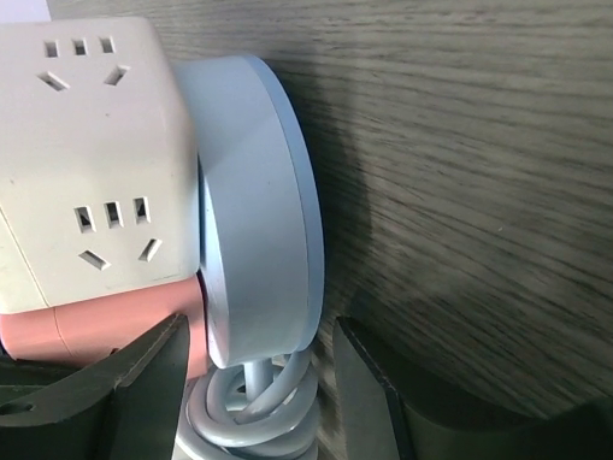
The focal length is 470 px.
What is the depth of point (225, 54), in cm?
17.8
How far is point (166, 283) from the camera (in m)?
0.15
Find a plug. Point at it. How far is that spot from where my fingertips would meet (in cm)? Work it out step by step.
Where the fingertips would meet: at (257, 328), depth ≈ 14.9 cm
Plug: at (49, 154), depth ≈ 10.1 cm
Forward = object depth - fingertip depth = 10.1 - 14.9 = -4.8 cm
Right of the fingertips ≈ -4.4 cm
Down from the fingertips ≈ -4.3 cm
Distance = √(forward² + right² + down²) = √((-4.8)² + (-4.4)² + (-4.3)²) = 7.8 cm
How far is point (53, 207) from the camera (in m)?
0.11
